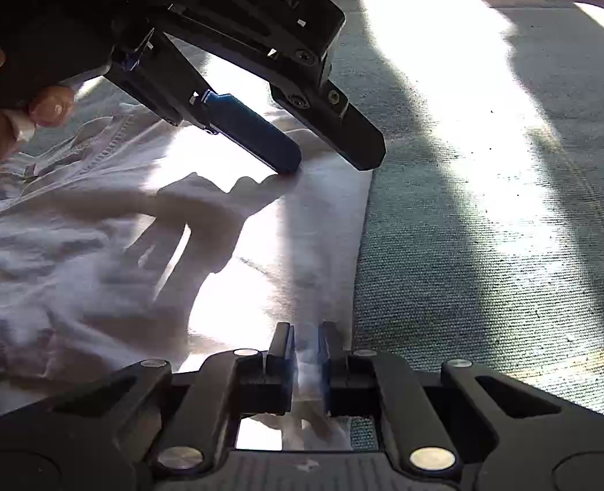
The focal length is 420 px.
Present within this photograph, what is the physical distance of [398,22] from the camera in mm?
340

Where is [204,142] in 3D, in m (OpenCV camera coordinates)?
(-0.059, -0.061, 0.248)

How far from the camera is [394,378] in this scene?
8.4 cm

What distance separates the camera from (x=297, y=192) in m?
0.21

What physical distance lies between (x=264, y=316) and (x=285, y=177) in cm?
8.0

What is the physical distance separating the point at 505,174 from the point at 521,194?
1.6 centimetres

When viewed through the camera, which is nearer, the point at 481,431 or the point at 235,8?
the point at 481,431

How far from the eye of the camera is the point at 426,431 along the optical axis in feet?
0.21

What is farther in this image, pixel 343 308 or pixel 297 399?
pixel 343 308

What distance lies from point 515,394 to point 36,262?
24.0 centimetres

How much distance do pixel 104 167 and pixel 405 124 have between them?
0.20m

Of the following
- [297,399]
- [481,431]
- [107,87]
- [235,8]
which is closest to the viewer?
[481,431]

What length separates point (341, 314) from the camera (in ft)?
0.55

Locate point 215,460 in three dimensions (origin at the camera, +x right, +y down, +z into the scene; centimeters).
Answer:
(-1.3, 3.2, 5.8)

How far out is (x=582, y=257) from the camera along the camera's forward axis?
176 millimetres

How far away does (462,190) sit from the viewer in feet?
0.69

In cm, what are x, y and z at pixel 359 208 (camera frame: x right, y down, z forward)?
(2.7, -1.7, 20.0)

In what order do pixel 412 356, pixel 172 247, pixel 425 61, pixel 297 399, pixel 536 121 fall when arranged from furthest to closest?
pixel 425 61 → pixel 536 121 → pixel 172 247 → pixel 412 356 → pixel 297 399

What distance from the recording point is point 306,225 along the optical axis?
0.641 ft

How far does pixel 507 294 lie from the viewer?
171mm

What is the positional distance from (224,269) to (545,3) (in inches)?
17.24

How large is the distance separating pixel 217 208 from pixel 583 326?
0.591 feet

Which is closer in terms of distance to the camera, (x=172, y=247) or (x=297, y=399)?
(x=297, y=399)
